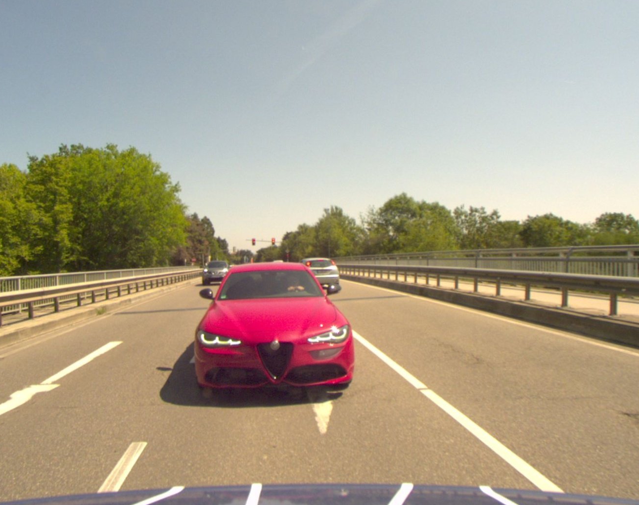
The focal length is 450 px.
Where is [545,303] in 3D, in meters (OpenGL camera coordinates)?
(5.62, -1.30, -12.33)

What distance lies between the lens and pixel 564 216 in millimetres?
68183

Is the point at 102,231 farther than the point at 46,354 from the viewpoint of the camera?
Yes

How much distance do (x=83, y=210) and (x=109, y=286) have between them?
39.2 metres

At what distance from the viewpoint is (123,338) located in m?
9.27

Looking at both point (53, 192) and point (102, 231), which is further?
point (102, 231)

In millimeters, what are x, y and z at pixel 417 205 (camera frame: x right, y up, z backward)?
(11131, 5532, -55684)

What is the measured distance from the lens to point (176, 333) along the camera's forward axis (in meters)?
9.69

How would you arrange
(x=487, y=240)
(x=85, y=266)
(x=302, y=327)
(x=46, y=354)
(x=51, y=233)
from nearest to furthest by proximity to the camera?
(x=302, y=327) → (x=46, y=354) → (x=51, y=233) → (x=85, y=266) → (x=487, y=240)

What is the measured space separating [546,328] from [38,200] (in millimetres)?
39554

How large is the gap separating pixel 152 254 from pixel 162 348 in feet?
138

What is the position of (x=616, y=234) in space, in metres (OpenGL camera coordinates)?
(37.71, 2.28, -64.25)

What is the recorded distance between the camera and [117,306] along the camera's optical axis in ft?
46.2

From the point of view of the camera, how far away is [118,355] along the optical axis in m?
7.61

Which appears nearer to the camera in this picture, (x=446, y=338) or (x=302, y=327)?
(x=302, y=327)

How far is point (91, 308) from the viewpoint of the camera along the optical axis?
1315cm

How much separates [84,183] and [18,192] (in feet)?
19.6

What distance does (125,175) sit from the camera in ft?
151

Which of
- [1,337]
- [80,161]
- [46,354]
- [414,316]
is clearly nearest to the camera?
[46,354]

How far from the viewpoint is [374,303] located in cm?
1500

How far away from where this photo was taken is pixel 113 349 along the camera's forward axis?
8149 mm

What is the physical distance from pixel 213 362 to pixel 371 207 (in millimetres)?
54089

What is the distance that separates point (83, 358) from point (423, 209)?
5203cm
